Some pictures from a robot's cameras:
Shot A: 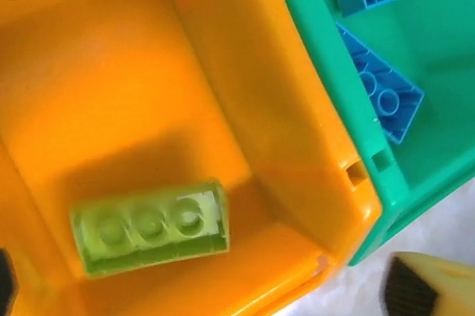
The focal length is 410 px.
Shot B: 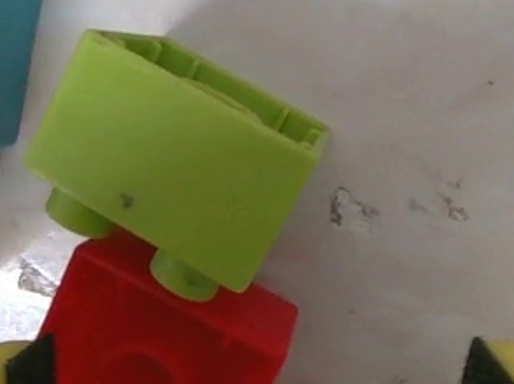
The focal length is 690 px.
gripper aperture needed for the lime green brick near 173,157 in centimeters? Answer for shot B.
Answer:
3.1cm
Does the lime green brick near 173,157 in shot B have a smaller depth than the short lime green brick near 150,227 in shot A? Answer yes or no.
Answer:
Yes
